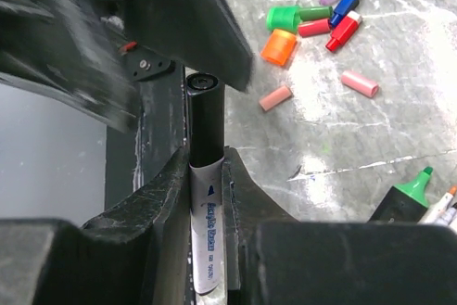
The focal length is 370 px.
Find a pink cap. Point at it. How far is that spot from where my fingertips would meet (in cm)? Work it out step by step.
Where the fingertips would meet: pixel (206, 155), depth ~ 14.9 cm
Pink cap: pixel (352, 80), depth ~ 31.7 cm
Ahead = object depth - fingertip depth = 31.7 - 14.9 = 16.8 cm
Right of the fingertips ~ 12.1 cm
Down from the fingertips ~ -4.5 cm
Straight-line distance = sqrt(ahead**2 + right**2 + down**2) = sqrt(16.8**2 + 12.1**2 + (-4.5)**2) = 21.2 cm
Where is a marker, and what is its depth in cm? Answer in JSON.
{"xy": [206, 89], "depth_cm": 11.6}
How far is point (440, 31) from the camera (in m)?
0.300
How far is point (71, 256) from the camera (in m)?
0.039
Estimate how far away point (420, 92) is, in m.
0.295
